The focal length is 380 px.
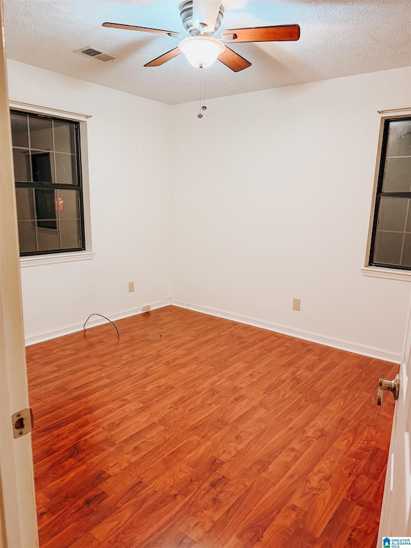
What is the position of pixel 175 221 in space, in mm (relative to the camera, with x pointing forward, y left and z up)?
(5023, 400, 696)

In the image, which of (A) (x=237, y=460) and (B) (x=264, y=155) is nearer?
(A) (x=237, y=460)

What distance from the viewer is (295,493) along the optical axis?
192 cm

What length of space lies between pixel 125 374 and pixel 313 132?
2.91 meters

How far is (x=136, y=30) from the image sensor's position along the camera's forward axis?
2221 millimetres

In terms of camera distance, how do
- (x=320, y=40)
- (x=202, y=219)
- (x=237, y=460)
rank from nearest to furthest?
(x=237, y=460) → (x=320, y=40) → (x=202, y=219)

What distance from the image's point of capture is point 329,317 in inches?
152

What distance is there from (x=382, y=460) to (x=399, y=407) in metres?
1.37

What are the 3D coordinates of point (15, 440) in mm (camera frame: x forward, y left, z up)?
(794, 403, -352)

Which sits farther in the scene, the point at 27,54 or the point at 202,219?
the point at 202,219

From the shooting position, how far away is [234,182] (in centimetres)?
438

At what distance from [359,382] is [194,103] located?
3596mm

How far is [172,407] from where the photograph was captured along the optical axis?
8.76 feet

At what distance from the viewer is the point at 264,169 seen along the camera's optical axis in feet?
13.5

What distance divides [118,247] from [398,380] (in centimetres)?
375

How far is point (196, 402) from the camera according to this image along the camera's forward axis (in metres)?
2.74

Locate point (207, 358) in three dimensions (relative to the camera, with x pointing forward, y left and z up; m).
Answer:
(3.51, -0.02, -0.79)

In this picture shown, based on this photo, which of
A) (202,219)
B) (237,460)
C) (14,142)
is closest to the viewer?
(237,460)

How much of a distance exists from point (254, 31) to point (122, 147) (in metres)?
2.47

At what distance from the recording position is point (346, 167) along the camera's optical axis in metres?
3.58

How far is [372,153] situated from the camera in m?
3.42

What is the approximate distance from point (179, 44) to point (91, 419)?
8.07 feet
